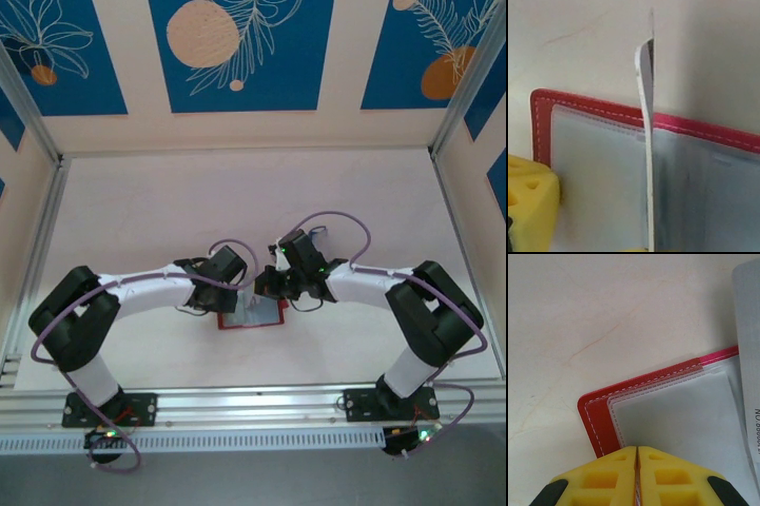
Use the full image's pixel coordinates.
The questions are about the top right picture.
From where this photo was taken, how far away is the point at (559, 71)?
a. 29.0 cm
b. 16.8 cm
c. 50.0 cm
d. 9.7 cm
b
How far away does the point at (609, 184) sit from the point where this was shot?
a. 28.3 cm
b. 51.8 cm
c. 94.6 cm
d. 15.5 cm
d
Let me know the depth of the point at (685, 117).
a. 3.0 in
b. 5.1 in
b
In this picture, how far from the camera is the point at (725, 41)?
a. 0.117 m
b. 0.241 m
a
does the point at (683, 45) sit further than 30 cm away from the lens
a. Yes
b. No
b
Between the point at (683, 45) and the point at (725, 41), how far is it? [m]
0.014 m.
